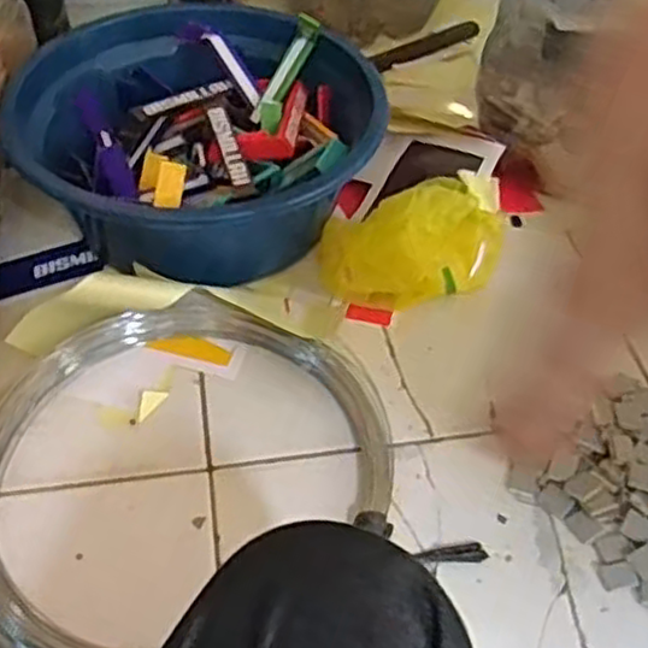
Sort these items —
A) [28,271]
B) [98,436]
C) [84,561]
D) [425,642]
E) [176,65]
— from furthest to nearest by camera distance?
[176,65], [28,271], [98,436], [84,561], [425,642]

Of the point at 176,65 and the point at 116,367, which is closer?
the point at 116,367

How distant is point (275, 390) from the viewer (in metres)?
0.720

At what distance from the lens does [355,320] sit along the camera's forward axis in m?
0.769

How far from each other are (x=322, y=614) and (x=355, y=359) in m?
0.439

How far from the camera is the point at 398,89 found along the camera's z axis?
39.88 inches

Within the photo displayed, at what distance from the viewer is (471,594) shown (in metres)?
0.612

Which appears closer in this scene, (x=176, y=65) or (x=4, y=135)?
(x=4, y=135)

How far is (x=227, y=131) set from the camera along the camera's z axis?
805 mm

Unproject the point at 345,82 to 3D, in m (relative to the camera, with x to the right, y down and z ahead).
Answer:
(0.024, -0.275, 0.934)

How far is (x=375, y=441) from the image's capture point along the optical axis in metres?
0.684

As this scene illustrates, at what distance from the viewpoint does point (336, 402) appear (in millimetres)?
709

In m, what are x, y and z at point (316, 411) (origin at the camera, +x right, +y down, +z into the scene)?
(-0.007, 0.074, 0.708)

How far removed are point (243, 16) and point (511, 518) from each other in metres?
0.622

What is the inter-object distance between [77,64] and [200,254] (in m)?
0.245

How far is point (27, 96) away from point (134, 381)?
12.06 inches

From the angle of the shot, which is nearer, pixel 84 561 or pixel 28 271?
pixel 84 561

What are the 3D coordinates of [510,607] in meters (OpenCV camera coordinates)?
(0.136, 0.207, 0.610)

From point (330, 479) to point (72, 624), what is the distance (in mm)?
217

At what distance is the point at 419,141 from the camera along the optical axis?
89.8cm

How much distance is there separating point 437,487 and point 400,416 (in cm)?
7.2

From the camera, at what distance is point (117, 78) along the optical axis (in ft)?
2.847

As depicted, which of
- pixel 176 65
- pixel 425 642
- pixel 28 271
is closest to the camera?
pixel 425 642
